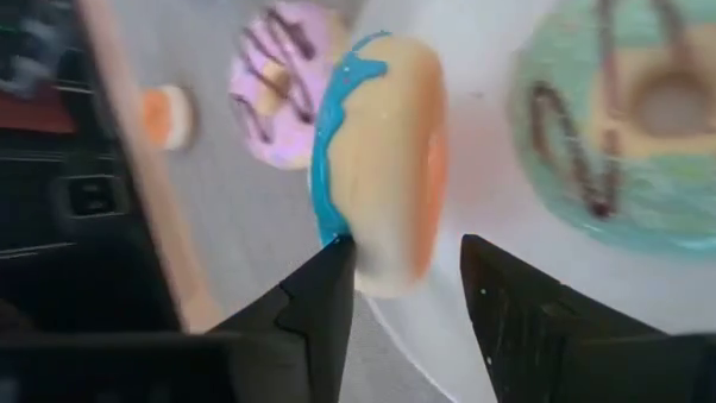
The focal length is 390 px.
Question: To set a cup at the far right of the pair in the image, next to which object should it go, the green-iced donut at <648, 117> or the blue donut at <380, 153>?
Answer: the green-iced donut

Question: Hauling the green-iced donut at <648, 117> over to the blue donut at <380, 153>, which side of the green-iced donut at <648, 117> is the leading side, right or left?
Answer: left

